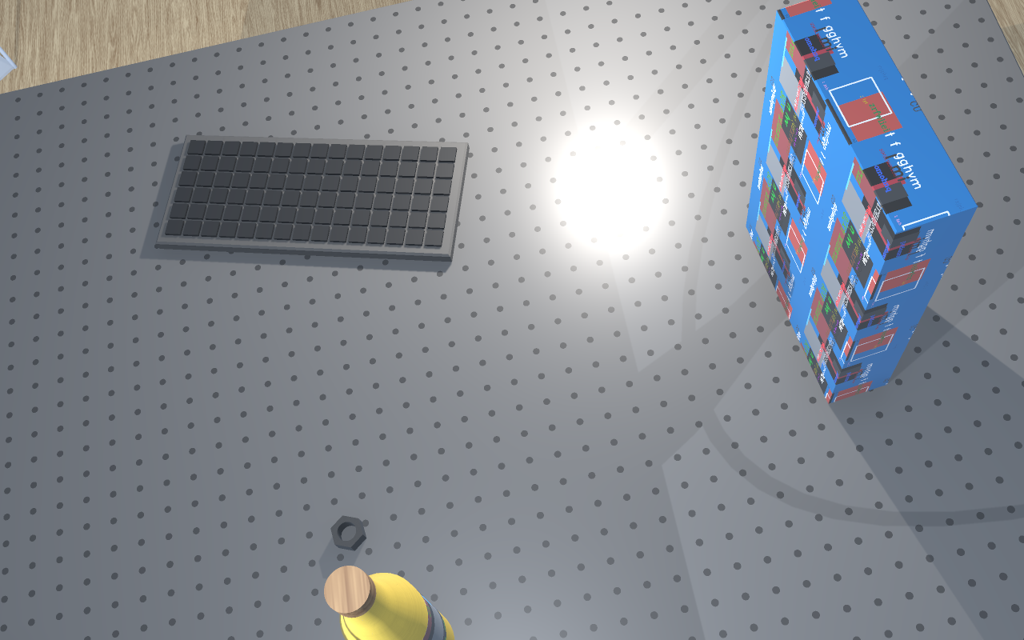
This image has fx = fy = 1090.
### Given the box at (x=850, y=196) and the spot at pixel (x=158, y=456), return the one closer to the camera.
Looks like the box at (x=850, y=196).

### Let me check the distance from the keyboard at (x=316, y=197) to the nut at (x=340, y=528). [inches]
Roughly 13.2in in a straight line.

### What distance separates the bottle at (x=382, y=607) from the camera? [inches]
That's 28.6in.

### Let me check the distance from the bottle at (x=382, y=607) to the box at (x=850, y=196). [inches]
About 16.4in apart.

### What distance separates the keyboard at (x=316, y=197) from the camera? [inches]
The depth is 42.6in.

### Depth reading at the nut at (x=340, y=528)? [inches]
Roughly 37.1in.

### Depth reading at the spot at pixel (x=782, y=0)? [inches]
Maybe 44.6in.

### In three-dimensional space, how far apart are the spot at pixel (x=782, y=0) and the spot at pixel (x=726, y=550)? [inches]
22.9in

